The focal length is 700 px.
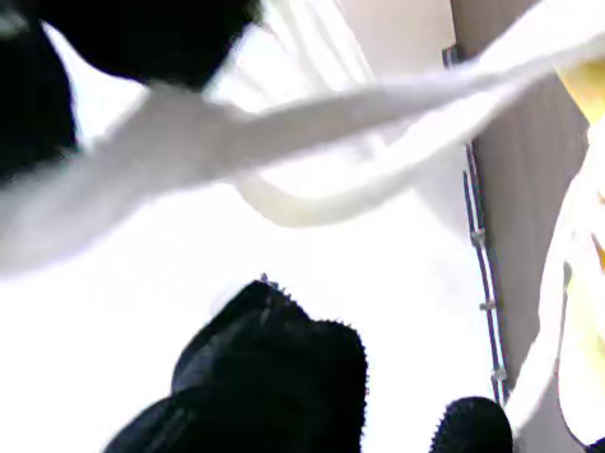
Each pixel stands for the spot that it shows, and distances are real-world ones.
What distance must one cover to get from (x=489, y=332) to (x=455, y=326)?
0.081ft

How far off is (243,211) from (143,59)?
400 mm

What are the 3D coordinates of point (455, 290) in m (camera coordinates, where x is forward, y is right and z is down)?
(0.484, 0.109, 0.046)

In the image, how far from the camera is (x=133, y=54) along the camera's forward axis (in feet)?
0.235

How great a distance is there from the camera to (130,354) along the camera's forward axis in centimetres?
45.1

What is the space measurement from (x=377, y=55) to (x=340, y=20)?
0.109 feet

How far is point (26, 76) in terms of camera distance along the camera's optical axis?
0.068 m

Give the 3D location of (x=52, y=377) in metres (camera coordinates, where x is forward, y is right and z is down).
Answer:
(0.444, -0.151, 0.094)

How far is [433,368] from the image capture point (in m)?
0.474

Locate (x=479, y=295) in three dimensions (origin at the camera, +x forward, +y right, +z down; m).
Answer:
(0.486, 0.127, 0.050)

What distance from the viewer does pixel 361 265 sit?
0.477 meters

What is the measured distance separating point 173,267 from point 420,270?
0.542 feet

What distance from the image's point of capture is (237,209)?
1.547ft

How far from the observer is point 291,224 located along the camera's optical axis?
1.555 feet

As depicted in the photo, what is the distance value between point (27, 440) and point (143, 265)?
12.7 centimetres

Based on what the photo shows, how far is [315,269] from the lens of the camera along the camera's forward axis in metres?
0.472

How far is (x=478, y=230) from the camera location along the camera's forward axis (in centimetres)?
48.3

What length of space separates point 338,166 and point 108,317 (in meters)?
0.177
